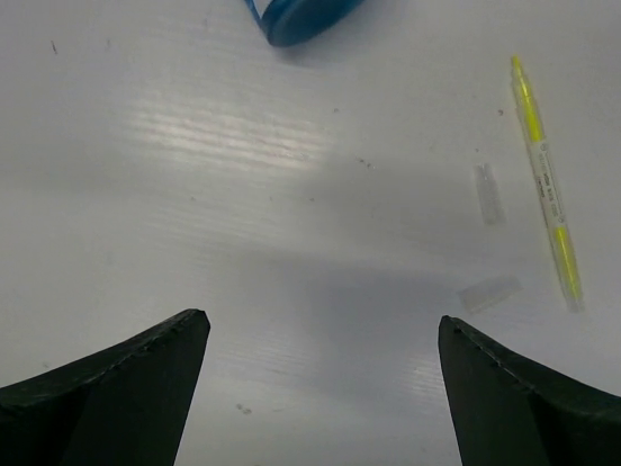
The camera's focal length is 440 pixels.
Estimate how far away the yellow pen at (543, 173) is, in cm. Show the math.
Physical size ≈ 14.6 cm
Edges: (515, 56), (577, 309)
Size in pixels = √((577 − 515)² + (309 − 56)²) = 260 px
Distance from the camera = focal length × physical size / size in pixels = 440 × 14.6 / 260 = 24.7 cm
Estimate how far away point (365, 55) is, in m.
0.226
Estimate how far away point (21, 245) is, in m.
0.241
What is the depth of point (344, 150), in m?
0.236
